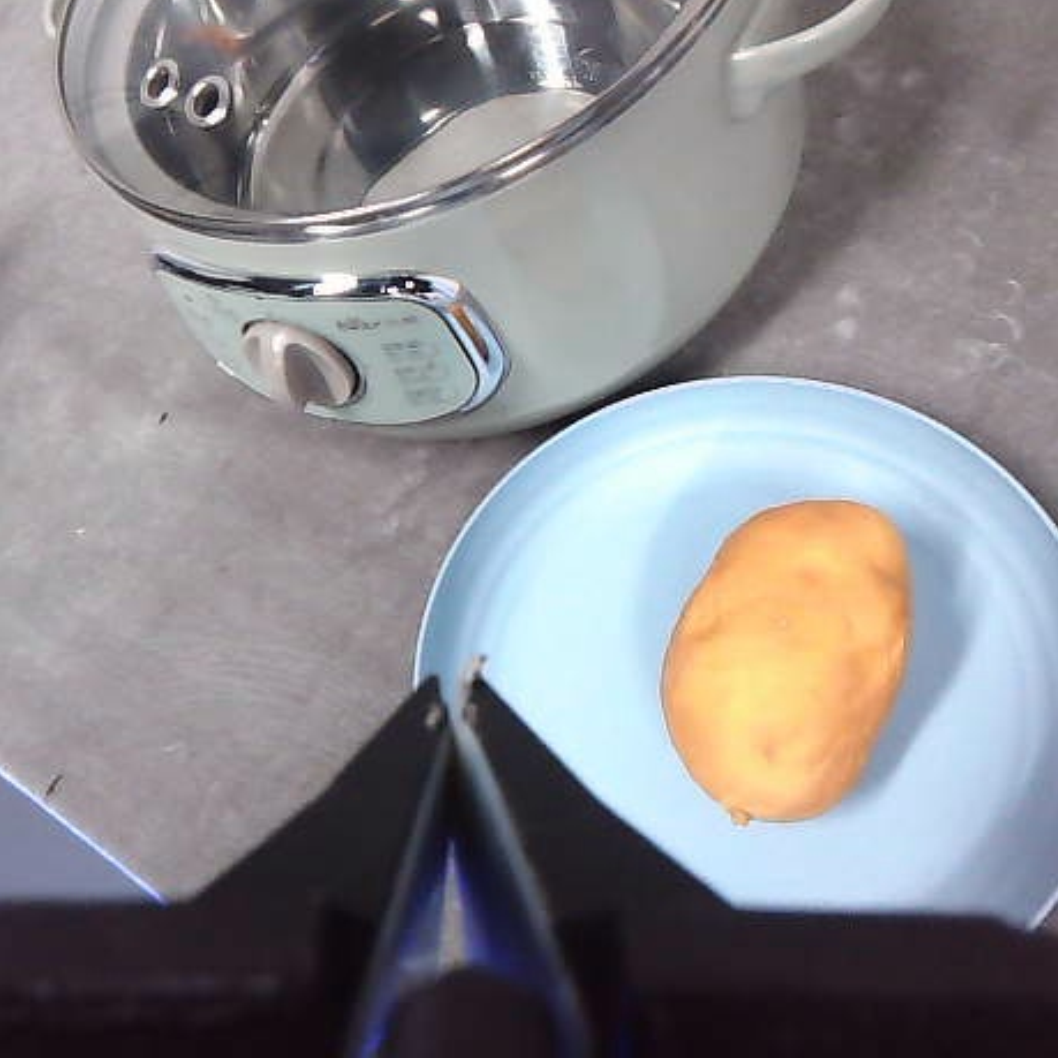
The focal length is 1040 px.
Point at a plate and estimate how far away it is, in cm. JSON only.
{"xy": [565, 579], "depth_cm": 36.0}
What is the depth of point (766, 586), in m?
0.283
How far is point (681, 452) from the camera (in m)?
0.362
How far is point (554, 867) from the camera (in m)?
0.085
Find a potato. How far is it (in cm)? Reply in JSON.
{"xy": [787, 655], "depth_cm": 27.2}
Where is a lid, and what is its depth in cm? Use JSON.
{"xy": [280, 95], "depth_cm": 41.6}
